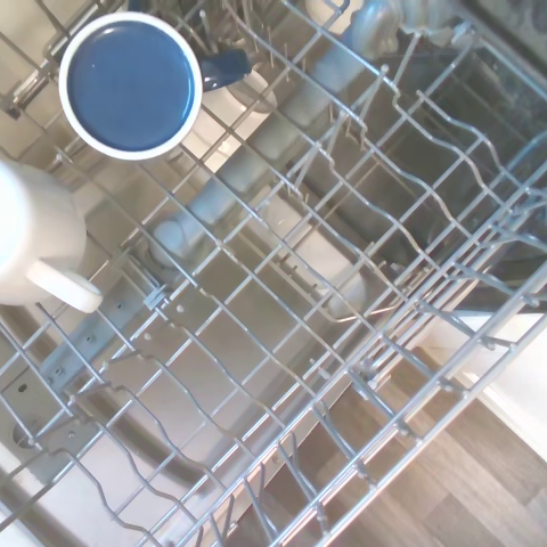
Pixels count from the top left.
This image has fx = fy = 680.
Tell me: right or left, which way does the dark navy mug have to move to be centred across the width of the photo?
Right

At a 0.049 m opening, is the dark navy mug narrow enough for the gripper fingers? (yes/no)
No

